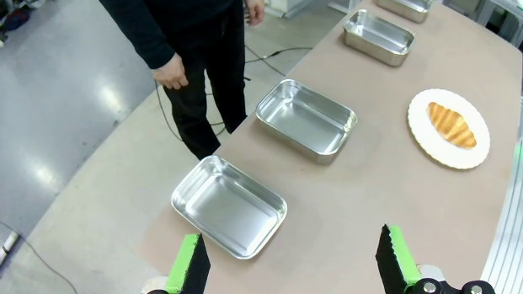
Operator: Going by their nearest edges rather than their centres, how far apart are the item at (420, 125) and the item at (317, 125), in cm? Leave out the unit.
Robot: 13.7
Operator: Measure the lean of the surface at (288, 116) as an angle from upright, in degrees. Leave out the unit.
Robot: 87
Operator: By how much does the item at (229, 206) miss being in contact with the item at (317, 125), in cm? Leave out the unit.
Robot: 9.9
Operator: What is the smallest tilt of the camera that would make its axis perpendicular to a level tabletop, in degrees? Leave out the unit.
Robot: 31
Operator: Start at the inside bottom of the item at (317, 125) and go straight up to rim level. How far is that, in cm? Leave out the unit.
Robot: 5.2
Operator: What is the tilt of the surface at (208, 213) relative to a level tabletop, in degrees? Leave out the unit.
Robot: 0
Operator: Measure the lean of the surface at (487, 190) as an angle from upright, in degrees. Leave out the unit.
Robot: 90
